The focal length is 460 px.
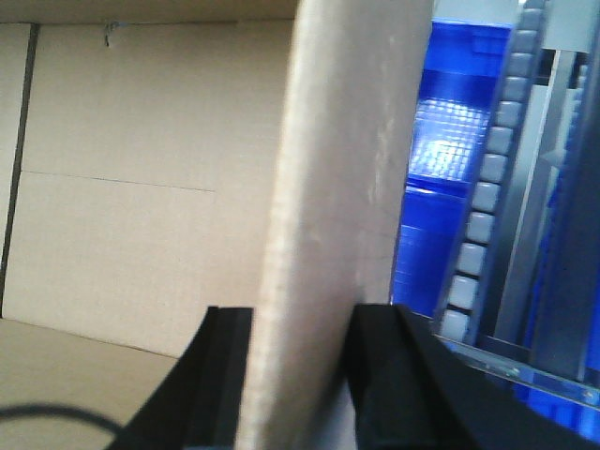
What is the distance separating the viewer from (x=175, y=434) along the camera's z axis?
0.070m

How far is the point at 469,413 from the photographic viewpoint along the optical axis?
6.9 cm

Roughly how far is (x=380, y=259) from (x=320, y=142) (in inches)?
3.25

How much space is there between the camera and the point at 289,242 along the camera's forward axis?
0.254 ft

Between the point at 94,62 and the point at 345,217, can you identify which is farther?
the point at 94,62

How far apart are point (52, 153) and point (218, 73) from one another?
0.538 ft

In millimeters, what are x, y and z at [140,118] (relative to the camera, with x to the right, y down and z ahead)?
(-126, -72, 370)

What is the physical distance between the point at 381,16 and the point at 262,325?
7.7cm

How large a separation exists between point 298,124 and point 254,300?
269 mm

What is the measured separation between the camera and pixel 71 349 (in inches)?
13.87

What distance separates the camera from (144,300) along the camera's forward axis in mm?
359

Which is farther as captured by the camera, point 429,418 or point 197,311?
point 197,311

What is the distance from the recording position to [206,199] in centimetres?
34.8

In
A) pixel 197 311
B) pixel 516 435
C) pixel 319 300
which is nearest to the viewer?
pixel 516 435

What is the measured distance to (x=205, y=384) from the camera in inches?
3.19

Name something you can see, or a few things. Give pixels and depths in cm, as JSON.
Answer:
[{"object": "roller track", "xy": [487, 187], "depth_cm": 50.3}]

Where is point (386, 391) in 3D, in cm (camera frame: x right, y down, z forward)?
(1.6, 3.2, 8.3)

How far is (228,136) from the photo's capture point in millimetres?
345
